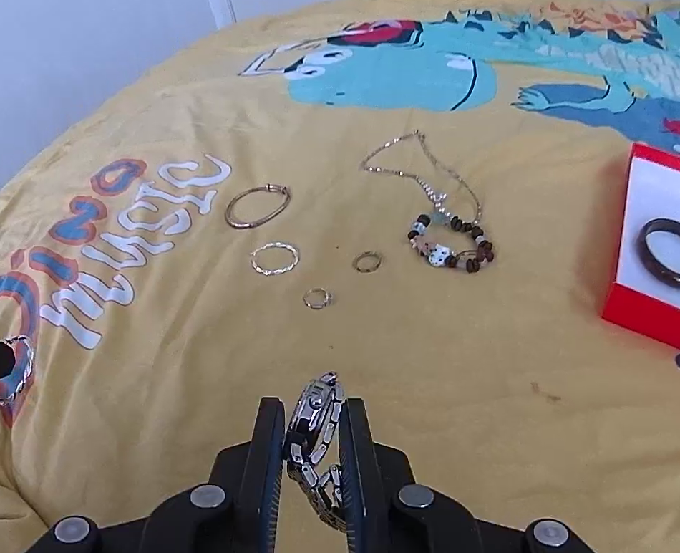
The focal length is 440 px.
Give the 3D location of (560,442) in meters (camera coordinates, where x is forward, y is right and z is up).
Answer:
(0.223, 0.131, -0.094)

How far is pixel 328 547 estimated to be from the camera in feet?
0.671

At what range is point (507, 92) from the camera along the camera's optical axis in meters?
0.529

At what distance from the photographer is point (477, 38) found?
0.697 metres

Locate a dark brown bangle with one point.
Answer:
(674, 251)

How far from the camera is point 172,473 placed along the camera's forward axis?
0.797 ft

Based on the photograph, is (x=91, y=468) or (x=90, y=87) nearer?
(x=91, y=468)

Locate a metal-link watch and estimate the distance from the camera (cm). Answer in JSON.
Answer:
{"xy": [313, 441], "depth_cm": 10.6}

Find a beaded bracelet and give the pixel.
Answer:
(446, 255)

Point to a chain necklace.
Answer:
[414,170]

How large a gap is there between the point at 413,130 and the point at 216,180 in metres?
0.232

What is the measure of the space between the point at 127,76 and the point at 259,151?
1661mm

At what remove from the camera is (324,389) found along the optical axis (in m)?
0.118

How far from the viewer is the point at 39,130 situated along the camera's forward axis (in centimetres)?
133.0

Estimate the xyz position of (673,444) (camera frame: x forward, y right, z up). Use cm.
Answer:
(20.0, 20.8, -9.8)

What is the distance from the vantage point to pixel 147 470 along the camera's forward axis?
0.803 ft

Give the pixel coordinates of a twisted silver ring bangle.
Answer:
(273, 259)

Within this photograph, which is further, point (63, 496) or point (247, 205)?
point (247, 205)

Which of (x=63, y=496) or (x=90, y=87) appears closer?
(x=63, y=496)

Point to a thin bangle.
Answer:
(258,207)

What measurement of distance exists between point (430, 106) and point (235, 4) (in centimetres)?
217.9

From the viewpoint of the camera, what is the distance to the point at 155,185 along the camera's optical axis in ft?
1.642

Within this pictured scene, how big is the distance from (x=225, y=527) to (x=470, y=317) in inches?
10.07
